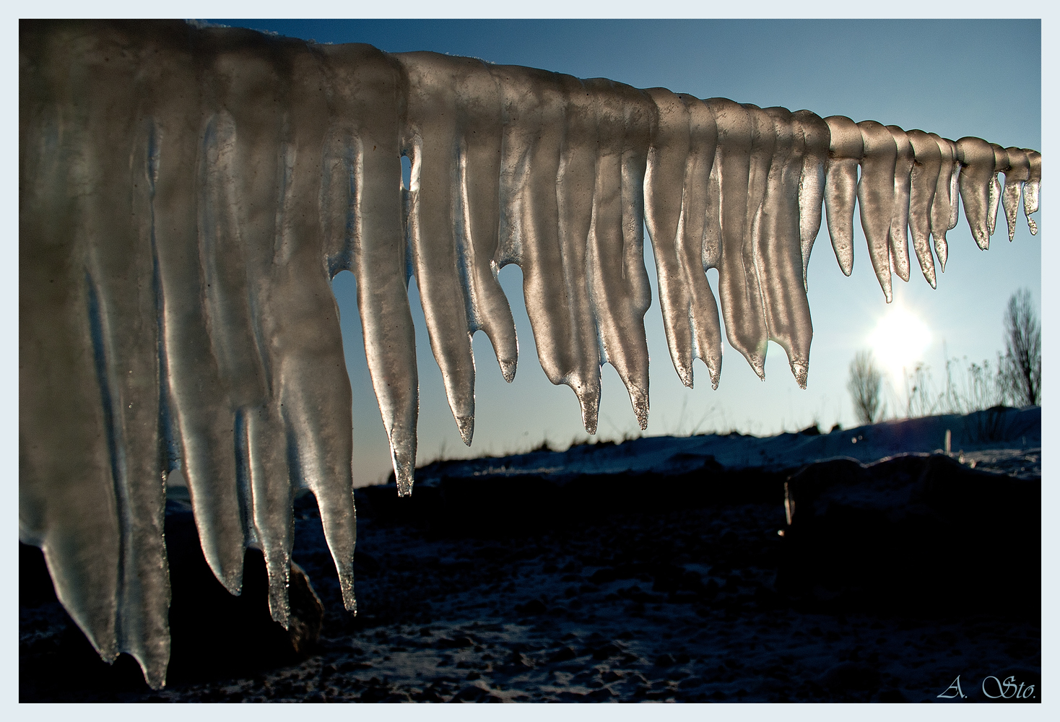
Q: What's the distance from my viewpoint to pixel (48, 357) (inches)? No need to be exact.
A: 20
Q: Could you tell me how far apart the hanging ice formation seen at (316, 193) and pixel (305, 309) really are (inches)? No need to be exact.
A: 3
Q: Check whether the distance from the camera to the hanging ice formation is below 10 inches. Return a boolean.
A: false
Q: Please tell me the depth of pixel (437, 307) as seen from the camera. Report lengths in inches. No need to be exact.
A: 22
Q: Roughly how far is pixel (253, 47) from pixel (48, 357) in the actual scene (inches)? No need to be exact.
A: 9
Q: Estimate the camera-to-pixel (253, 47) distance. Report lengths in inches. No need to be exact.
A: 21
